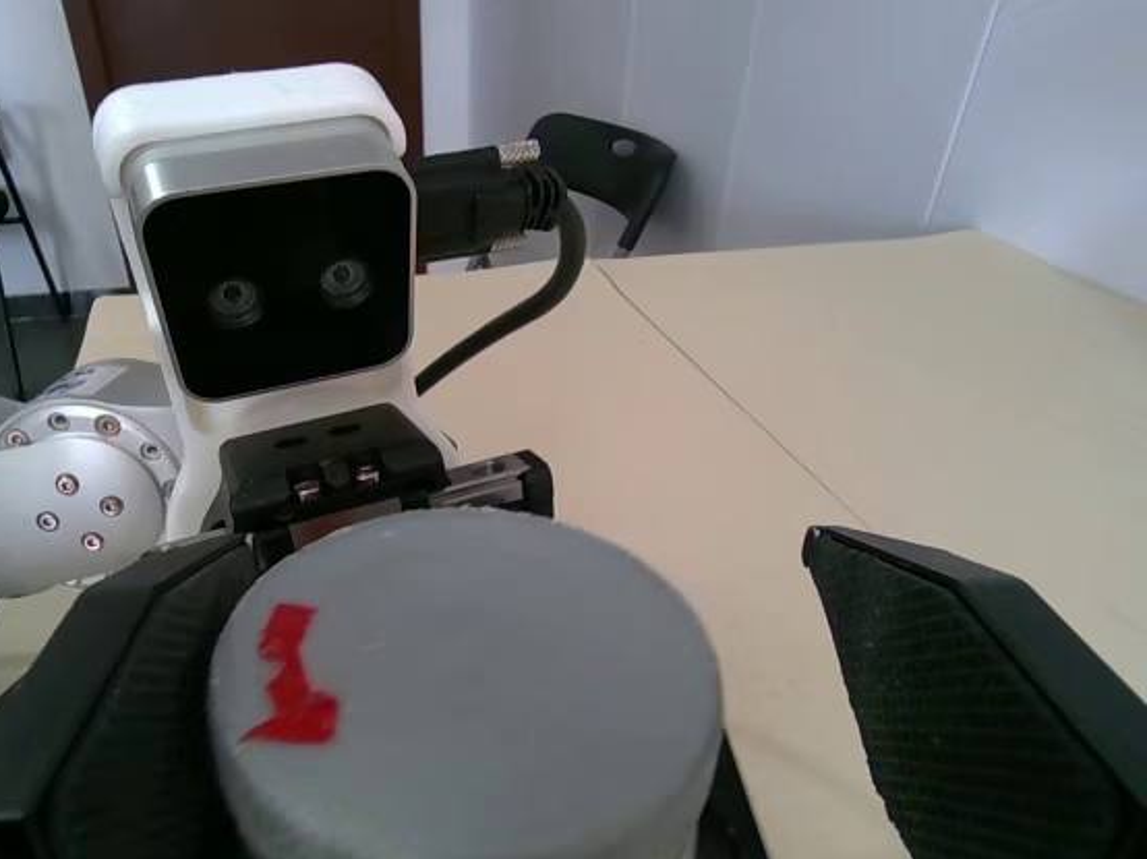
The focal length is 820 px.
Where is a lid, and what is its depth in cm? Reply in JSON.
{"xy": [464, 702], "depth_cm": 6.7}
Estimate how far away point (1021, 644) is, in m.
0.067
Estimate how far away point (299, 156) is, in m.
0.117
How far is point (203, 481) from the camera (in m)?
0.151
